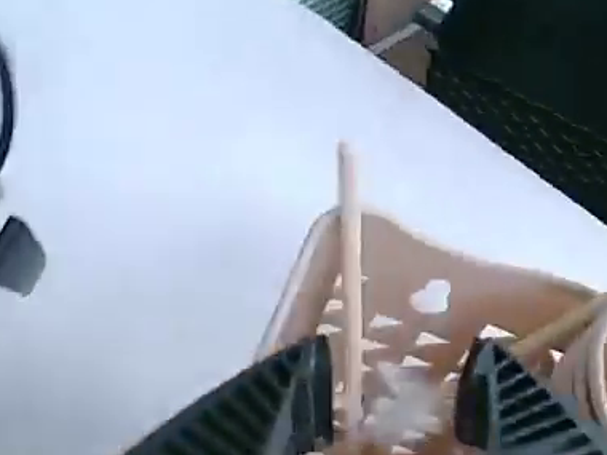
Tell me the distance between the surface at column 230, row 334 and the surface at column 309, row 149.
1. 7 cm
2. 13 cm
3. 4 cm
2
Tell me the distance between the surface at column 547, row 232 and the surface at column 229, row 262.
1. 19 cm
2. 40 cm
1
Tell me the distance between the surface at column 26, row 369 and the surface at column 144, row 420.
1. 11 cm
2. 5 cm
2
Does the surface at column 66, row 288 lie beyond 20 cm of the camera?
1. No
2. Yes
2
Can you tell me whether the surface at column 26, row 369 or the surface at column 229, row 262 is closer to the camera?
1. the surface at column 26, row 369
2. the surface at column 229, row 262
1
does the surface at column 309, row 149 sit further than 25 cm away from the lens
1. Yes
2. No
1
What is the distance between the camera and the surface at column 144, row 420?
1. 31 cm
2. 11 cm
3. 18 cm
1
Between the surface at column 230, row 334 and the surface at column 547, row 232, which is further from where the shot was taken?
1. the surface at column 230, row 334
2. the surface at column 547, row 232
2
